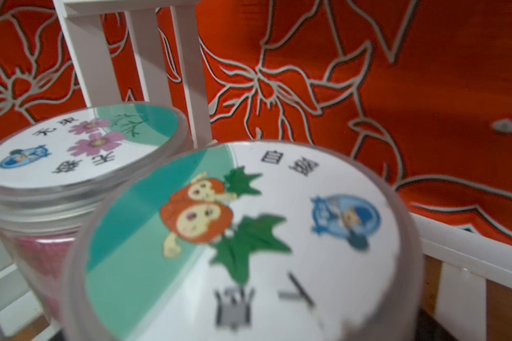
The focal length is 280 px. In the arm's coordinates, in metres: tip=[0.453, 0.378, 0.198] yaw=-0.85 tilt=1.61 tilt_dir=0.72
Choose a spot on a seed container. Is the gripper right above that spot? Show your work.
Seed container: pixel (238, 244)
Spot straight below the gripper: (251, 301)
Offset right in the picture: about 0.000 m
Offset up in the picture: about -0.016 m (measured in the arm's xy plane; from this camera angle, the point appears above the landing spot)
Picture right, in the arm's axes = (cos(yaw), sin(yaw)) = (cos(-0.85), sin(-0.85)) = (0.660, -0.751)
Picture up, in the arm's axes = (-sin(yaw), cos(yaw)) = (0.751, 0.660)
Move = offset right * picture right + offset up * picture up = 0.000 * (0.660, -0.751) + (-0.016) * (0.751, 0.660) = (-0.012, -0.011) m
Target = tip + move = (0.453, 0.378) + (-0.012, -0.011) = (0.441, 0.367) m
Length of the move = sqrt((-0.012)^2 + (-0.011)^2) = 0.016 m
Lined up (within 0.02 m)? 0.016 < 0.02, so yes
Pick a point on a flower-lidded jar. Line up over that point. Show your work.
Flower-lidded jar: pixel (80, 150)
Spot straight below the gripper: (251, 301)
Offset right in the picture: about -0.065 m
Offset up in the picture: about 0.033 m
Picture right, in the arm's axes = (cos(yaw), sin(yaw)) = (cos(-0.85), sin(-0.85)) = (0.660, -0.751)
Picture up, in the arm's axes = (-sin(yaw), cos(yaw)) = (0.751, 0.660)
Move = offset right * picture right + offset up * picture up = -0.065 * (0.660, -0.751) + 0.033 * (0.751, 0.660) = (-0.018, 0.071) m
Target = tip + move = (0.453, 0.378) + (-0.018, 0.071) = (0.435, 0.449) m
Length of the move = sqrt((-0.018)^2 + 0.071^2) = 0.073 m
Already lined up (within 0.02 m)? 0.073 >= 0.02, so no
